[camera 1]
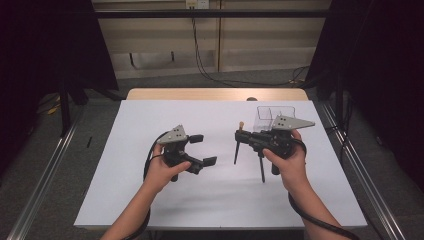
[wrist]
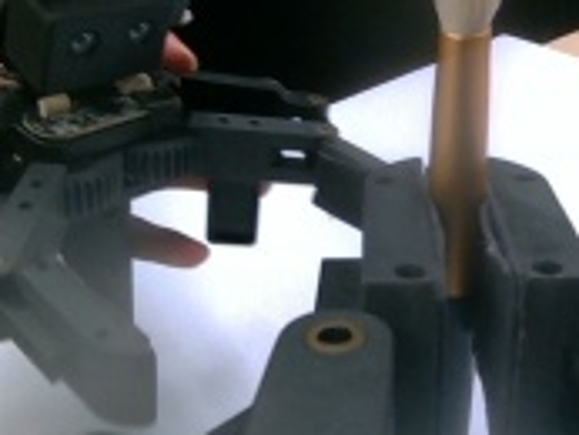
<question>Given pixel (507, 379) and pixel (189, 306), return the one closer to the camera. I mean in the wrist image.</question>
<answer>Pixel (507, 379).</answer>
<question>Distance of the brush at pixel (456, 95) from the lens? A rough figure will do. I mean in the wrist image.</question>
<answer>9 centimetres.</answer>
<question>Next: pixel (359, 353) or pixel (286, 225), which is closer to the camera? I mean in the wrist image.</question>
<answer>Pixel (359, 353).</answer>
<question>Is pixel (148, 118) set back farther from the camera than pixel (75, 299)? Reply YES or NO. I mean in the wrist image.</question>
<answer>YES.</answer>
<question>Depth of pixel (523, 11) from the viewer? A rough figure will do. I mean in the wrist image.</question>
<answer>158 centimetres.</answer>
